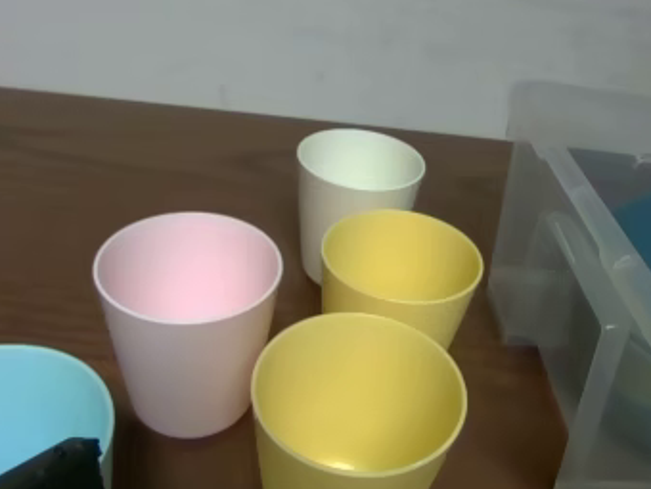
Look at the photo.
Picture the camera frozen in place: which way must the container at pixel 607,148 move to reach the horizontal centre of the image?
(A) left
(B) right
(A)
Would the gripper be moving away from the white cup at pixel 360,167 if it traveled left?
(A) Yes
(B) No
(B)
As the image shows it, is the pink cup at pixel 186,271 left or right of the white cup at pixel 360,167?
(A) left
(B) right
(A)
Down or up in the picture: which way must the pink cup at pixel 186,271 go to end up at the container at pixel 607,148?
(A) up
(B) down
(A)
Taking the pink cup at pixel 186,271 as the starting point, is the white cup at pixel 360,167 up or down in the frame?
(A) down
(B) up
(B)
